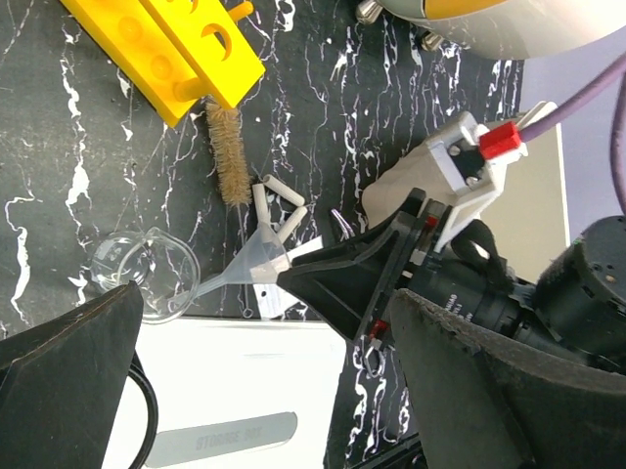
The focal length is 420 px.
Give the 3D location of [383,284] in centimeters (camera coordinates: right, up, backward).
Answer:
(4.4, -3.2, -27.2)

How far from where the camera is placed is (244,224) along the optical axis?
38.7 cm

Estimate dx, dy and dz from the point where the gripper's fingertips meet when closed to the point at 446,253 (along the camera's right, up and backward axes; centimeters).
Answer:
(9.8, 0.8, -11.7)

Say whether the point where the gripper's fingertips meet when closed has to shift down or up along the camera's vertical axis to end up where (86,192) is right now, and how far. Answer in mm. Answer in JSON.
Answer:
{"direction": "up", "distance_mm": 49}

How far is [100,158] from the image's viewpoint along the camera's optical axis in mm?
291

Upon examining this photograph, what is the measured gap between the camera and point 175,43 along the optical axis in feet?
0.776

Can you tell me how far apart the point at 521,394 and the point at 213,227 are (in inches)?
12.48

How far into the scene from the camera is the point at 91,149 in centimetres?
28.6

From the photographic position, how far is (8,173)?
0.252 metres

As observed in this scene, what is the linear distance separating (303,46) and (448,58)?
0.892 ft

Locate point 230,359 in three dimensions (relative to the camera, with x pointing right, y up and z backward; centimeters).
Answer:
(-7.6, -11.4, -37.8)

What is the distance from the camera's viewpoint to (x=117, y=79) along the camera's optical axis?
29.5 centimetres

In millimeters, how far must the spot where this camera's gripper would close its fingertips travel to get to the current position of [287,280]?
180

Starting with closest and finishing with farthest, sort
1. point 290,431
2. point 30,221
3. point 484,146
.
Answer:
point 484,146 → point 30,221 → point 290,431

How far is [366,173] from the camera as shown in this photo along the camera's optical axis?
0.502 metres

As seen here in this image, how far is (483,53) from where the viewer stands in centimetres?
48.8

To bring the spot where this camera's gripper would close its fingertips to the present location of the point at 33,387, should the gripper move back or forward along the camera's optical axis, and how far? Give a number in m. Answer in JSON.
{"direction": "back", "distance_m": 0.072}

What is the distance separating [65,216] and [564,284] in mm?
305

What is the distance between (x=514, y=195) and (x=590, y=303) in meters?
0.388

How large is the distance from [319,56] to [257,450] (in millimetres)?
399

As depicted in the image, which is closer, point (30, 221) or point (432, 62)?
point (30, 221)

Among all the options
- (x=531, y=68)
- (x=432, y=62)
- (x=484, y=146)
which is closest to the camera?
(x=484, y=146)

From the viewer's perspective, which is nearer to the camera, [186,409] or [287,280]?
[287,280]

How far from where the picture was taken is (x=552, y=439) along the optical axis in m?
0.067

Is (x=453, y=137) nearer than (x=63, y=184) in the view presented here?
Yes

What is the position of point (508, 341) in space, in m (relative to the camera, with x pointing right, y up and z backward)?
(0.044, -0.024, -0.101)

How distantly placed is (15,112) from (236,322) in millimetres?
239
